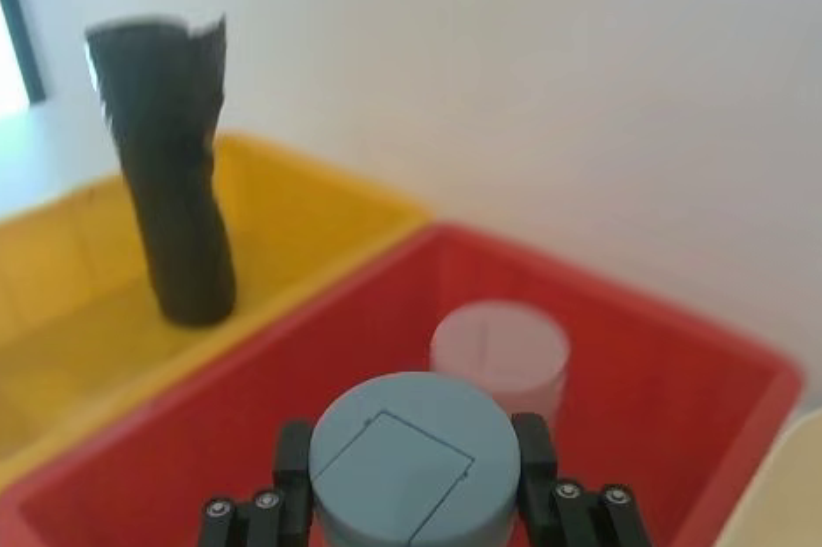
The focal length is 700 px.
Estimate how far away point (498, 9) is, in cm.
35.5
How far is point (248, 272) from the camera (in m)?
0.430
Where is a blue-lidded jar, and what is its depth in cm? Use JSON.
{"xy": [409, 475], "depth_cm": 15.0}
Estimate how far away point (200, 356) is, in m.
0.271
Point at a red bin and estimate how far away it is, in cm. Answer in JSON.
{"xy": [135, 472], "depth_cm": 24.8}
